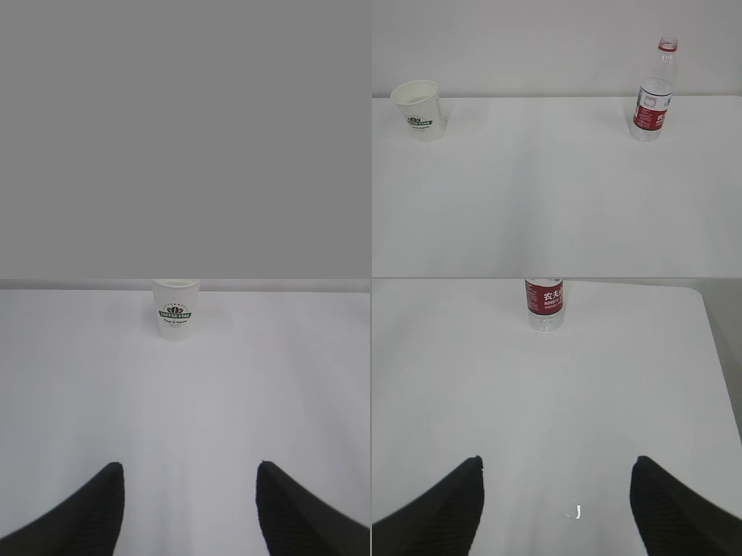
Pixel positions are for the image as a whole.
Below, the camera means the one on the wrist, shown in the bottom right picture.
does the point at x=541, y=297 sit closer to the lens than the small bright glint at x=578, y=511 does No.
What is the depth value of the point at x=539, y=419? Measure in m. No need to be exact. Roughly 0.40 m.
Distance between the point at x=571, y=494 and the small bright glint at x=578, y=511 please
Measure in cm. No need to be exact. Roughly 2 cm.
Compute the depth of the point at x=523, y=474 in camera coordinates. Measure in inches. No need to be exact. Roughly 14 in.
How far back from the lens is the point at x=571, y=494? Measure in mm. Roughly 336 mm.
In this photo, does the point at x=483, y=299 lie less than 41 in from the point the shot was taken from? Yes.
